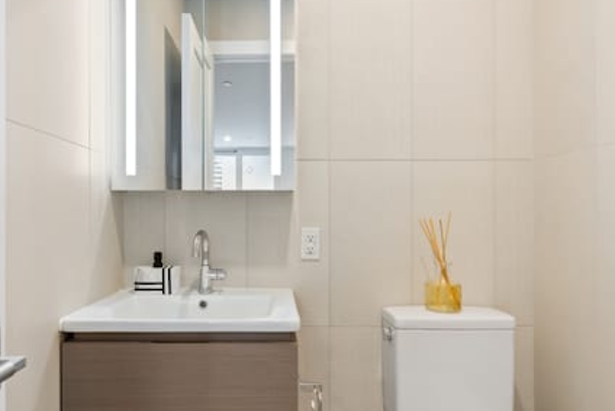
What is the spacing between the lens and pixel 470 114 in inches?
68.3

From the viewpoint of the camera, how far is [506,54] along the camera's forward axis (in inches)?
68.6

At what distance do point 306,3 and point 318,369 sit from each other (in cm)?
125

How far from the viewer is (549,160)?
1632mm

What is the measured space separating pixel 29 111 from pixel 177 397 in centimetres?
74

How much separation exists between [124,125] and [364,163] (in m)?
0.80

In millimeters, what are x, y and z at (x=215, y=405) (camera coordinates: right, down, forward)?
(-225, 490, 1199)

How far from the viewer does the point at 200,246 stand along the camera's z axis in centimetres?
163

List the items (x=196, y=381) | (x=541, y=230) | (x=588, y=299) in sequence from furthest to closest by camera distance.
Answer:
(x=541, y=230) → (x=588, y=299) → (x=196, y=381)

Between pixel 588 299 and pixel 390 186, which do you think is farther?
pixel 390 186

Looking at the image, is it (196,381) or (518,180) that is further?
(518,180)

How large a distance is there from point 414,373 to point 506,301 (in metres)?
0.47

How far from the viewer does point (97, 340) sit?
47.8 inches

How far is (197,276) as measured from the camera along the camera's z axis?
169 cm

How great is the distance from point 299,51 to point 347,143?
1.17 ft

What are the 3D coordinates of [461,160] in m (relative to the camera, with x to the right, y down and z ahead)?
(0.53, -0.15, 1.73)

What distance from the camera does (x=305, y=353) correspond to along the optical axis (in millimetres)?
1694

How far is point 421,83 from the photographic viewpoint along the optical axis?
5.66ft

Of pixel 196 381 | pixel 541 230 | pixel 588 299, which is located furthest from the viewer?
pixel 541 230

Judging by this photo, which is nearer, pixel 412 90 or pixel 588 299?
pixel 588 299

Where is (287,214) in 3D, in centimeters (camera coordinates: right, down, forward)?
(-7, 3, 172)

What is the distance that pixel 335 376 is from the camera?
1.69 m

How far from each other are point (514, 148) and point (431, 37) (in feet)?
1.58
